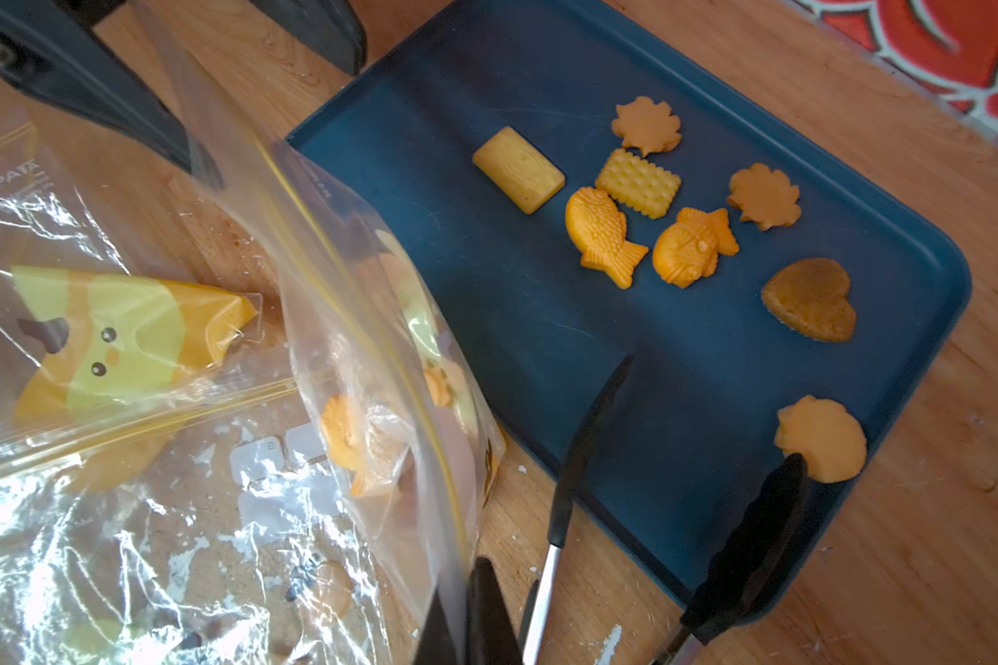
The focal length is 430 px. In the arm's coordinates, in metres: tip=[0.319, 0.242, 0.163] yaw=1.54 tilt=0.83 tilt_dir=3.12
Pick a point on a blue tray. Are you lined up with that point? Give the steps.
Blue tray: pixel (530, 59)
Going straight down, the gripper lands at: (471, 542)
Error right in the image ~ 0.040 m
Error up in the image ~ 0.310 m
Image right, in the arm's axes = (cos(yaw), sin(yaw)) = (cos(1.54), sin(1.54)) = (0.031, 1.000)
Image up, in the arm's axes = (-sin(yaw), cos(yaw)) = (-1.000, 0.031)
Move = error right * image right + error up * image up = 0.040 * (0.031, 1.000) + 0.310 * (-1.000, 0.031) = (-0.309, 0.050) m
Goal = tip + move = (0.319, 0.242) + (-0.309, 0.050) = (0.010, 0.292) m
Length of the move = sqrt((-0.309)**2 + 0.050**2) = 0.313 m
Lined up (within 0.02 m)? 0.313 >= 0.02, so no
